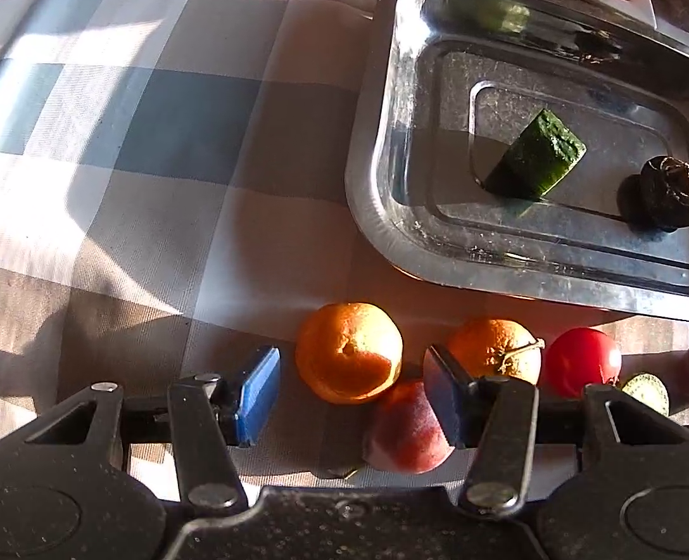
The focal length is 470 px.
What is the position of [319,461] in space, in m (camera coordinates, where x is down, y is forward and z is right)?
(0.076, 0.187, -0.011)

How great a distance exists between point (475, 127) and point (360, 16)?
9.3 centimetres

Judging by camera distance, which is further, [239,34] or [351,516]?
[239,34]

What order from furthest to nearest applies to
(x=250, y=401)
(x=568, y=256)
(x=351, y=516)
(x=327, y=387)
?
1. (x=568, y=256)
2. (x=327, y=387)
3. (x=250, y=401)
4. (x=351, y=516)

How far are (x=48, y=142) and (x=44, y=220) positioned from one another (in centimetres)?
4.7

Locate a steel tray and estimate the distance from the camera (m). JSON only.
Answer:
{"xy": [382, 99], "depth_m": 0.192}

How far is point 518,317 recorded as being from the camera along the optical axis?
20.7cm

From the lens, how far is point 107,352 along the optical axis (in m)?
0.19

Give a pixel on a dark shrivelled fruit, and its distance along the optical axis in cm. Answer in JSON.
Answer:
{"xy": [670, 190], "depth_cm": 20.4}

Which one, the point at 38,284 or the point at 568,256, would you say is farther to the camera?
the point at 568,256

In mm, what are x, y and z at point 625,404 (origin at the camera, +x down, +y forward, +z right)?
(27, 83, 58)

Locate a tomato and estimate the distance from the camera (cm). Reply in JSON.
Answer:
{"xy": [581, 362], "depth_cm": 17.8}

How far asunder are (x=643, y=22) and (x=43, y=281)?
1.290 feet

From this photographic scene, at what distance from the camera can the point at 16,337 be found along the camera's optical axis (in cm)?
18.9

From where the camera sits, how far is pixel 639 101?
0.794 ft

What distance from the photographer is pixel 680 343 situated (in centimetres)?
20.9

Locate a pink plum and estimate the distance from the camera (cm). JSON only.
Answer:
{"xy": [404, 434], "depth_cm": 16.4}

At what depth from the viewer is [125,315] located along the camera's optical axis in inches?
7.54

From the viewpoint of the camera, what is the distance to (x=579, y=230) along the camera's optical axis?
220 millimetres

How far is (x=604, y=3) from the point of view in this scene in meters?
0.24

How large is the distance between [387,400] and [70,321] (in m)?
0.14
